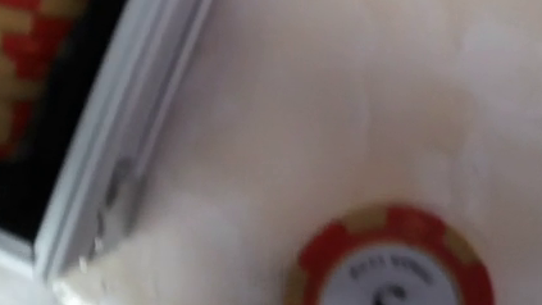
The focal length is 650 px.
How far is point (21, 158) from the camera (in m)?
0.093
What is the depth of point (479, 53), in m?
0.124
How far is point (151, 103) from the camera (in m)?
0.112
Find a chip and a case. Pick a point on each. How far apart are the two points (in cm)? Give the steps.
Chip: at (388, 288), depth: about 11.9 cm
Case: at (106, 156), depth: about 9.5 cm
Difference in the image plane: about 5.3 cm
Depth difference = 11.9 - 9.5 = 2.4 cm
Total distance = sqrt(difference in the image plane^2 + depth difference^2) = sqrt(5.3^2 + 2.4^2) = 5.8 cm
